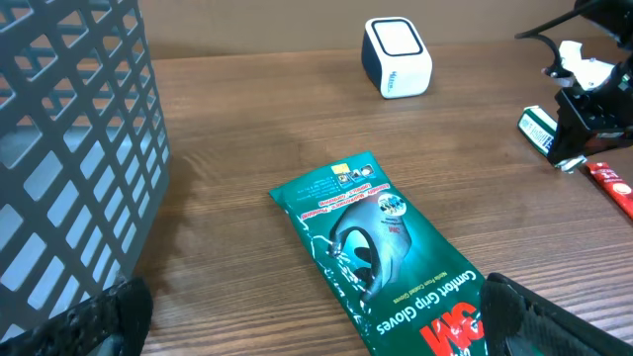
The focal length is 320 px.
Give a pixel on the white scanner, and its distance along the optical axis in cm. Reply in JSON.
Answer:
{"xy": [399, 56], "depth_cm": 49.9}

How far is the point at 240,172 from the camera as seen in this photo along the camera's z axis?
398 mm

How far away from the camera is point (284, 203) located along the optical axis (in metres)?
0.346

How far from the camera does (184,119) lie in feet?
1.536

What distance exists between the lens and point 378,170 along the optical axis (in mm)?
391

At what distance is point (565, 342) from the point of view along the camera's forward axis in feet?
0.209

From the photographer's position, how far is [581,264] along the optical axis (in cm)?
32.9

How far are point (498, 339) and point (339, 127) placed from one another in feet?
1.331

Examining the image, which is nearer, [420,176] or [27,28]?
[27,28]

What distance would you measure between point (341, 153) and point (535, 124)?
0.932 ft

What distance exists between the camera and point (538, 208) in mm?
380

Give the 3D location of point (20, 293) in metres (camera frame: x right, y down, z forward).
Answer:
(-0.141, 0.054, 0.151)

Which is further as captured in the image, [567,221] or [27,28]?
[567,221]

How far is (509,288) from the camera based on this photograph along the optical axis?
0.081 metres

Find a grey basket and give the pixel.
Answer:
(69, 148)

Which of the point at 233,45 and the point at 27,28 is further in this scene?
the point at 233,45

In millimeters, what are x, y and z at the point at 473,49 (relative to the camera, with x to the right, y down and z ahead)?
(332, -275, 680)

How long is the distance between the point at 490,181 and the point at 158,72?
1.813 feet

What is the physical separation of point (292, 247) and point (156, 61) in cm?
46.5
